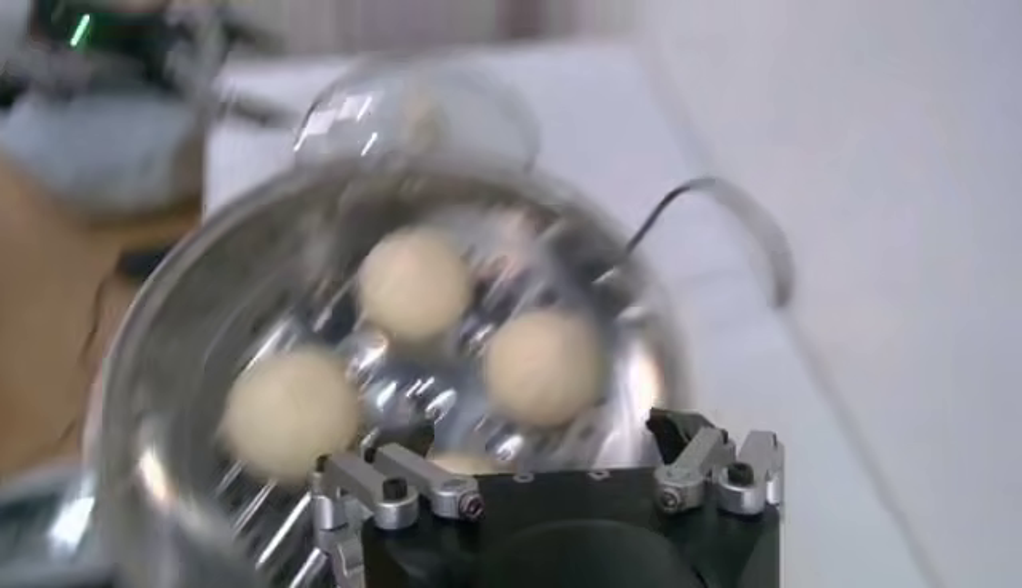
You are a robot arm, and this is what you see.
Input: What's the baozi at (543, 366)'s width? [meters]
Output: 0.070
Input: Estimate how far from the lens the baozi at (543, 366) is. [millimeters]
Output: 303
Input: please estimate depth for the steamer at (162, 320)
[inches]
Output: 11.4
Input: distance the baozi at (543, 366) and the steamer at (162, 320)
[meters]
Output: 0.215
